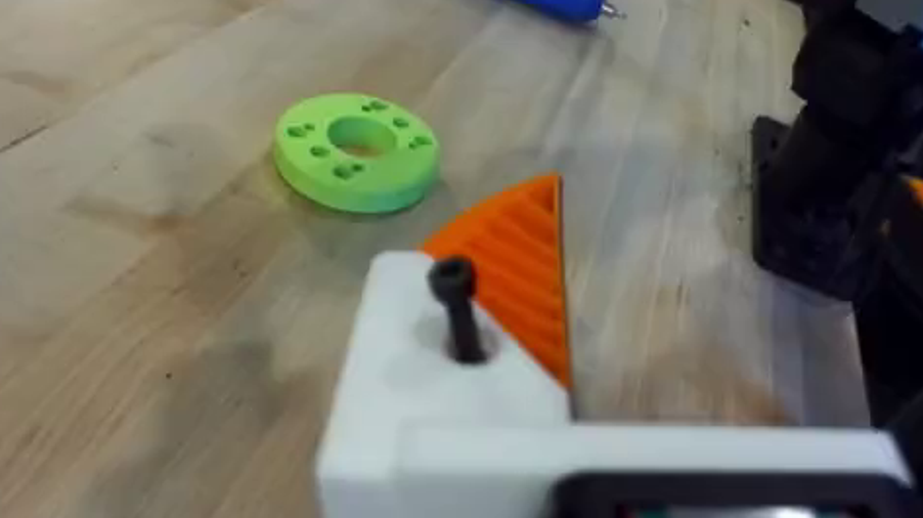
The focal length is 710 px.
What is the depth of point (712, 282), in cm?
42.8
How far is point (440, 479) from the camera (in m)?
0.119
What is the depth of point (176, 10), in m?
0.467
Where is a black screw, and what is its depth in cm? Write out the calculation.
Location: (458, 305)
Edges: (448, 257), (464, 363)
Span in the image = √((464 - 448)² + (363 - 257)²) = 107 px
Physical span ≈ 2.2 cm
Distance = focal length × physical span / span in the image = 710 × 2.2 / 107 = 14.6 cm
